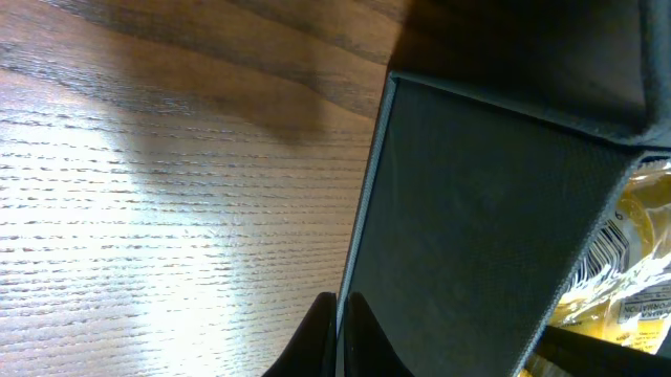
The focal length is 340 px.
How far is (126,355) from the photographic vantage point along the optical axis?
131 mm

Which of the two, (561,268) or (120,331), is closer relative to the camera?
(561,268)

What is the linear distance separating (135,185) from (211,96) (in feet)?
0.12

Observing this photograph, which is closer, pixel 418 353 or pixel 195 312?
pixel 418 353

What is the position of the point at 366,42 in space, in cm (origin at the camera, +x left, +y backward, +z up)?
(-0.9, -11.4, 4.9)

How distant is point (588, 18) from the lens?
147mm

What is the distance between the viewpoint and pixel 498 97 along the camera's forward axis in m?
0.09

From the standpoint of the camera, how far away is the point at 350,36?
111 mm

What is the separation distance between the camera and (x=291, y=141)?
119 mm

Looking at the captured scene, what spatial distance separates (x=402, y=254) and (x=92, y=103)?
0.345 ft

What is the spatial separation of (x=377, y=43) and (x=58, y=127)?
9.8 cm

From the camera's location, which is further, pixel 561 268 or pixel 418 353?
pixel 418 353

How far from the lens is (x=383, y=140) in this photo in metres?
0.13

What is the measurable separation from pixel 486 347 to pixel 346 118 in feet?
0.28

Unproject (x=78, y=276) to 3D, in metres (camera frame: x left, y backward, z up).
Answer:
(0.085, -0.109, -0.028)

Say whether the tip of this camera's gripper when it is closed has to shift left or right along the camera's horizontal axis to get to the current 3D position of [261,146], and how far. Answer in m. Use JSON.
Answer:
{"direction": "left", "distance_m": 0.025}

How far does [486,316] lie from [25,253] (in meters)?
0.13

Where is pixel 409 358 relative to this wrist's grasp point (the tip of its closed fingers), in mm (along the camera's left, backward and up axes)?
(-25, -21, -25)

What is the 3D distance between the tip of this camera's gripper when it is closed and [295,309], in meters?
0.07

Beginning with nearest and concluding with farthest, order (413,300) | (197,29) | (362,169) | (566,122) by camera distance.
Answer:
(566,122)
(197,29)
(413,300)
(362,169)

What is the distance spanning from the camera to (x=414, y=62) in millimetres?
125

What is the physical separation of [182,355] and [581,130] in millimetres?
159

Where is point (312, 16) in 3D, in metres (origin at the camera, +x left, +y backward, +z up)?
(0.008, -0.103, 0.053)

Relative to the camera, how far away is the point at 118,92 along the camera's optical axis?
0.09 meters

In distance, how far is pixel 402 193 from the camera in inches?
4.82

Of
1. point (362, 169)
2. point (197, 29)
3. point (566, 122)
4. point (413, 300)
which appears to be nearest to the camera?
point (566, 122)

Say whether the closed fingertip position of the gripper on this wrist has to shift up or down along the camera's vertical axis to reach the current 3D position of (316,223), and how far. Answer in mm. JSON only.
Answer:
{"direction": "up", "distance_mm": 20}
